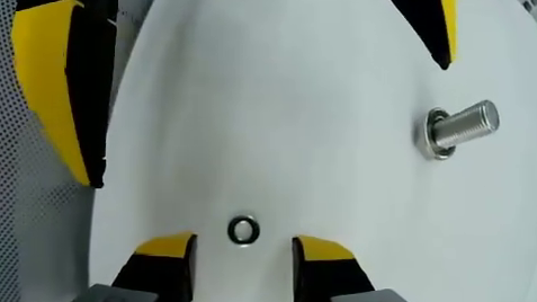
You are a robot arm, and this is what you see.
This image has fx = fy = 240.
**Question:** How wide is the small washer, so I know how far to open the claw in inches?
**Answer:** 0.8 inches

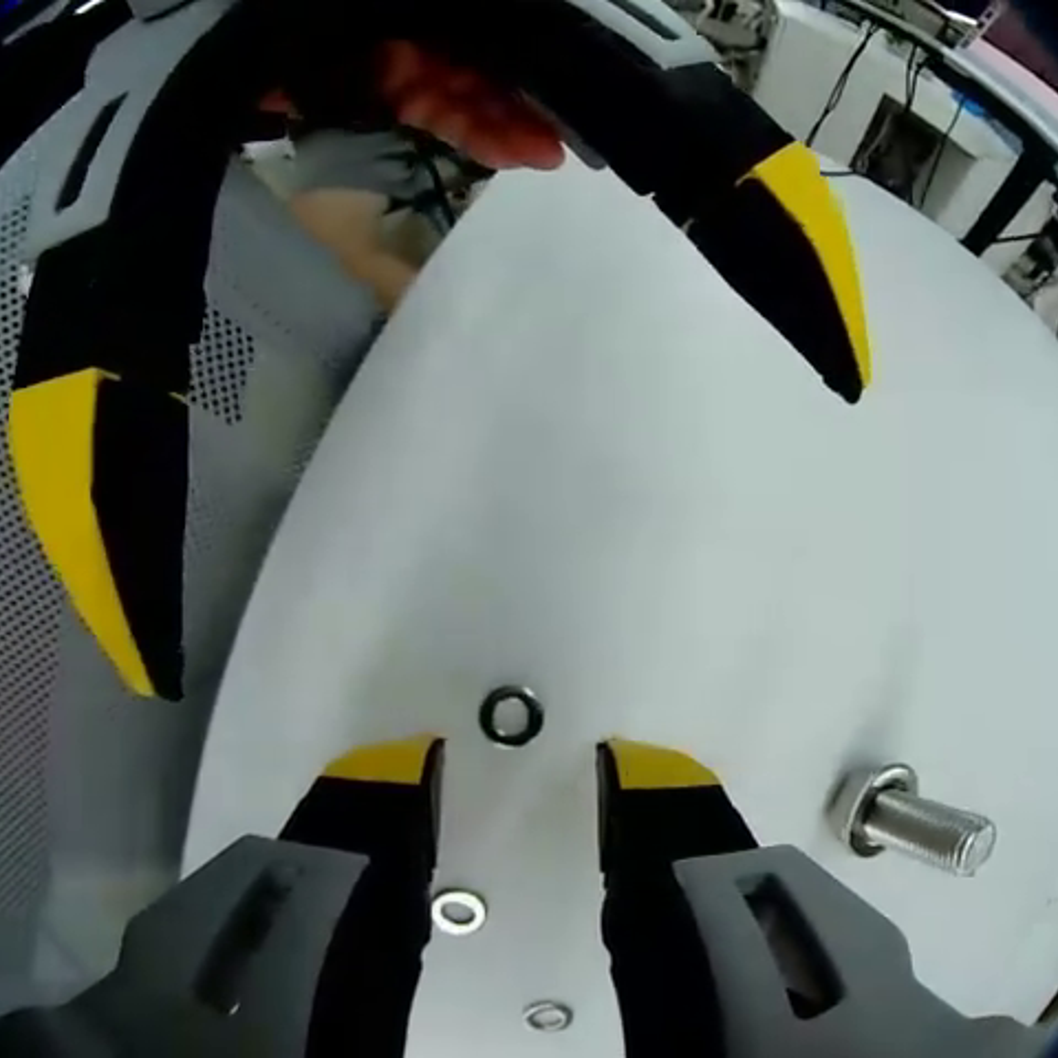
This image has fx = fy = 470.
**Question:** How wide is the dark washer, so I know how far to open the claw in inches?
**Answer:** 0.8 inches

